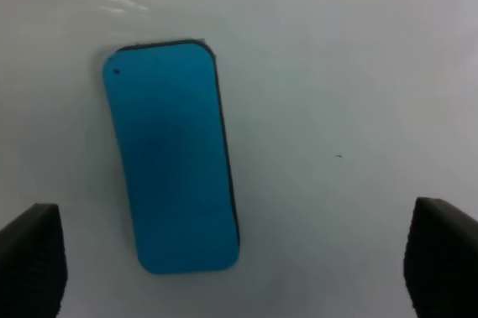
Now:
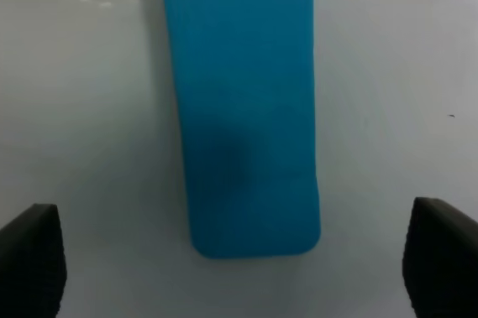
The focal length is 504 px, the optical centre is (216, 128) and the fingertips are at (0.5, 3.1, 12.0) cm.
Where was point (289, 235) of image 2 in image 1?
[213, 256]
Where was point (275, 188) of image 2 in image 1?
[200, 219]
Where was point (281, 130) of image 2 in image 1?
[202, 174]
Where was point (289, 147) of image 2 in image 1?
[208, 187]
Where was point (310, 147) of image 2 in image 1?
[225, 187]
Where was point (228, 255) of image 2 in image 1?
[167, 270]
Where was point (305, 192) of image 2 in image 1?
[223, 222]
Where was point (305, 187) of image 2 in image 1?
[223, 218]
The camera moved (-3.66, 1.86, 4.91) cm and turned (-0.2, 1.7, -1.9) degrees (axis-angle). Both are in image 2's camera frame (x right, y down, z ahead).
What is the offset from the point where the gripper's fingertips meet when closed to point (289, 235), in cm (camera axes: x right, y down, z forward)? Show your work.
In image 1: (213, 256)
Lens distortion: small
Corrected for the turn = (213, 256) rotated by (0.2, -1.7, 1.9) degrees = (194, 254)
Shift in x = 194 - 289 = -95 px
Pixels from centre = 194 - 216 = -22 px
Depth = (focal length · move right - pixels from centre · move ahead) / shift = (504 · (-3.66) - (-22) · 4.91) / (-95) = (-1844.64 - (-108.02)) / (-95) = -1736.62 / (-95) = 18.3 cm
Right of the camera = (x - centre x) · depth / focal length = (289 - 216) · 18.3 / 504 = 2.7 cm
Down from the camera = (y - centre y) · depth / focal length = (235 - 128) · 18.3 / 504 = 3.9 cm
From the fingertips = (right, down, depth) - fingertips = (2.7, 3.9, 18.3) - (0.5, 3.1, 12.0) = (2.2, 0.8, 6.3) cm
Between the fingers? no
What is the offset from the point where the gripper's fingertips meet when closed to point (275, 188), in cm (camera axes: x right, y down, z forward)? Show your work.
In image 1: (200, 219)
Lens distortion: small
Corrected for the turn = (200, 219) rotated by (0.2, -1.7, 1.9) degrees = (182, 216)
Shift in x = 182 - 275 = -93 px
Pixels from centre = 182 - 216 = -34 px
Depth = (focal length · move right - pixels from centre · move ahead) / shift = (504 · (-3.66) - (-34) · 4.91) / (-93) = (-1844.64 - (-166.94)) / (-93) = -1677.7 / (-93) = 18.0 cm
Right of the camera = (x - centre x) · depth / focal length = (275 - 216) · 18.0 / 504 = 2.1 cm
Down from the camera = (y - centre y) · depth / focal length = (188 - 128) · 18.0 / 504 = 2.1 cm
From the fingertips = (right, down, depth) - fingertips = (2.1, 2.1, 18.0) - (0.5, 3.1, 12.0) = (1.6, -1.0, 6.0) cm
Between the fingers? no
